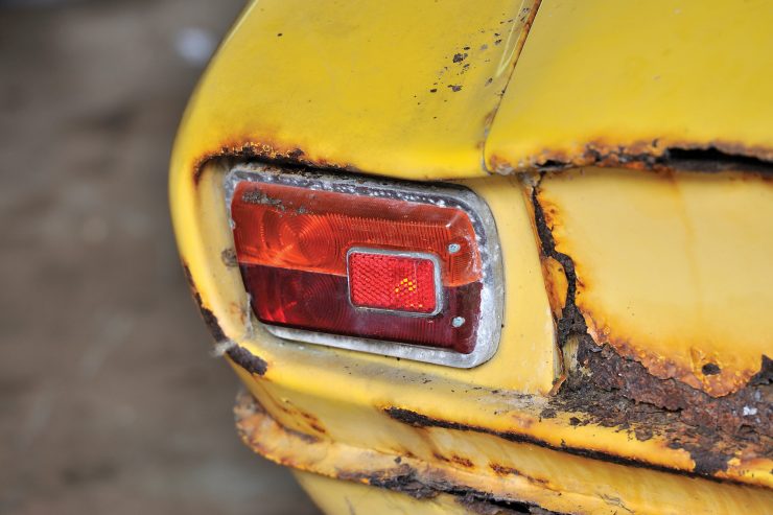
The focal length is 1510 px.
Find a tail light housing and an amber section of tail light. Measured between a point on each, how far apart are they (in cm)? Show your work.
Tail light housing: at (370, 263), depth: about 115.3 cm
Amber section of tail light: at (346, 228), depth: about 114.8 cm
Gap in the image plane: about 3.3 cm
Depth gap = 115.3 - 114.8 = 0.5 cm
Total distance = sqrt(gap in the image plane^2 + depth gap^2) = sqrt(3.3^2 + 0.5^2) = 3.3 cm
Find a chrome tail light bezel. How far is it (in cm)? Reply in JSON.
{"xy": [399, 194], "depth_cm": 112.2}
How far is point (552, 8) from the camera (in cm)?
113.0
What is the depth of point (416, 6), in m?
1.203
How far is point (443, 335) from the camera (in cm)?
116.2
